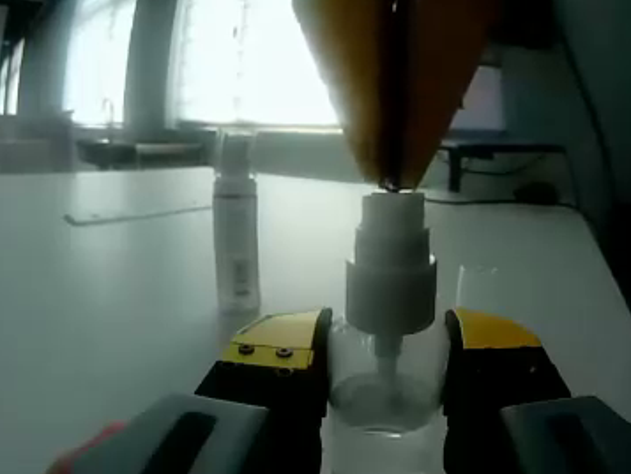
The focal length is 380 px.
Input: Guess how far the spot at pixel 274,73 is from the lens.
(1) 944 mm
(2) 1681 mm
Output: (2) 1681 mm
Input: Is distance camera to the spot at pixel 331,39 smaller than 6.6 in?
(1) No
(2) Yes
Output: (2) Yes
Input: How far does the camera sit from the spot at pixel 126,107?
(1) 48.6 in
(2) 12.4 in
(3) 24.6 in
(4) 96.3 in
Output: (4) 96.3 in
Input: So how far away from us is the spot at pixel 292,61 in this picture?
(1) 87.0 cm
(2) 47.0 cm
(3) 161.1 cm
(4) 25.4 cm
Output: (3) 161.1 cm
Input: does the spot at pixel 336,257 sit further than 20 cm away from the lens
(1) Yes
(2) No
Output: (1) Yes
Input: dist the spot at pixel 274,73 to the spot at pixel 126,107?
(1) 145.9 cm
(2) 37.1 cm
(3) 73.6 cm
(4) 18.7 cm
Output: (1) 145.9 cm
